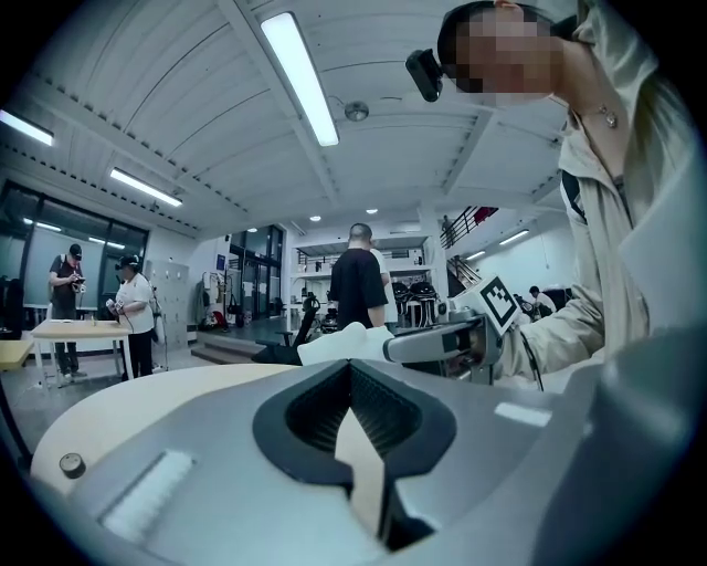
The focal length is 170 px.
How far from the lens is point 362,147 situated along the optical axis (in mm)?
1773

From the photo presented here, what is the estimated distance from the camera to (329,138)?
1.28 m

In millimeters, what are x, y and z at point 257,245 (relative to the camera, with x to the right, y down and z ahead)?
(-3063, -1154, 4945)

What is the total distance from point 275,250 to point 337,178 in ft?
12.11

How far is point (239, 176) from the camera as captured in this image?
6.574ft

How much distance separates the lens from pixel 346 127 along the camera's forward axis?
1.47m

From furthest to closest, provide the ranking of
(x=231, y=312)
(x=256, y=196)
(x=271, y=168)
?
(x=231, y=312), (x=256, y=196), (x=271, y=168)

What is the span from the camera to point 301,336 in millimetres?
1639

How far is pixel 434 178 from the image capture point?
2.29m

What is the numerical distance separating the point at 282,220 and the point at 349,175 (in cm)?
163.3

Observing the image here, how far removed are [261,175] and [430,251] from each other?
278.6 cm

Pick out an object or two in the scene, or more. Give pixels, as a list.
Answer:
- figurine (339, 342)

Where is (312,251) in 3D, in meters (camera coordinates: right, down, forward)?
(-0.638, -0.476, 2.585)

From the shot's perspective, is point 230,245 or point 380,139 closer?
point 380,139

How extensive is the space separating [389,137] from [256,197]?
2.40 m

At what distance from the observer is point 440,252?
2225mm

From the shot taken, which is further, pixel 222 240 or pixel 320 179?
pixel 222 240

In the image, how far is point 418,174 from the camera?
7.326 feet
